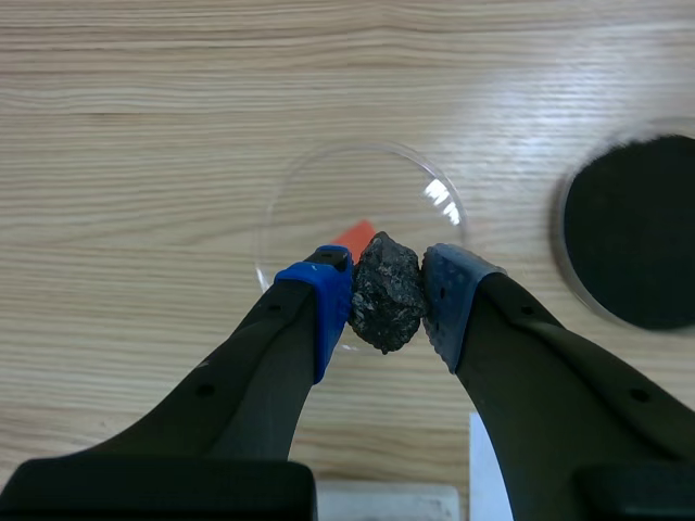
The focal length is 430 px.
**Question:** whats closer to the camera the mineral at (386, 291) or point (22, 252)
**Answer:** mineral at (386, 291)

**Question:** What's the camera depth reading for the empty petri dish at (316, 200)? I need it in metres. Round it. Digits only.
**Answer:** 0.19

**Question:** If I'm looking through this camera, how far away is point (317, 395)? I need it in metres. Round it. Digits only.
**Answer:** 0.18

